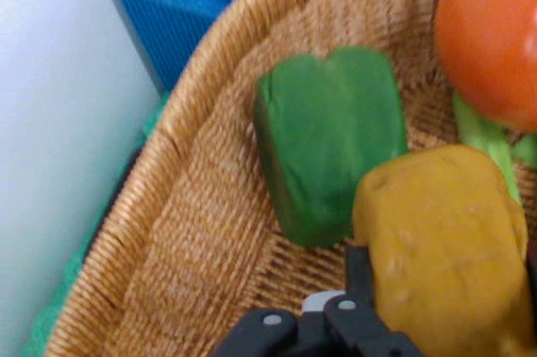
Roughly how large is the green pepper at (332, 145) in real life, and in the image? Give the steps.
Actual size ≈ 7.9 cm
Endpoints: (318, 59), (347, 235)
Apparent size = √((347 − 318)² + (235 − 59)²) = 178 px
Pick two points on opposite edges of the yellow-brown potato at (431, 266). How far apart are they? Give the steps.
Actual size ≈ 4.2 cm
Endpoints: (373, 273), (525, 256)
Apparent size = √((525 − 373)² + (273 − 256)²) = 153 px
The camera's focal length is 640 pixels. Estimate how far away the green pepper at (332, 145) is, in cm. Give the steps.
Distance from the camera = focal length × actual size ÷ apparent size = 640 × 7.9 ÷ 178 = 28.4 cm
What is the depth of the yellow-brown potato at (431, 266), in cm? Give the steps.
Distance from the camera = focal length × actual size ÷ apparent size = 640 × 4.2 ÷ 153 = 17.6 cm
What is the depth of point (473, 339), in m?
0.166
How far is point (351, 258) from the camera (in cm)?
17.9
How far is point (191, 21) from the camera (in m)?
0.521
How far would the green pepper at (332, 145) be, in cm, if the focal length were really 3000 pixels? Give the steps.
Distance from the camera = focal length × actual size ÷ apparent size = 3000 × 7.9 ÷ 178 = 133.1 cm
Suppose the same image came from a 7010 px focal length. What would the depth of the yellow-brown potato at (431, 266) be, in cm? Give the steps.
Distance from the camera = focal length × actual size ÷ apparent size = 7010 × 4.2 ÷ 153 = 192.4 cm
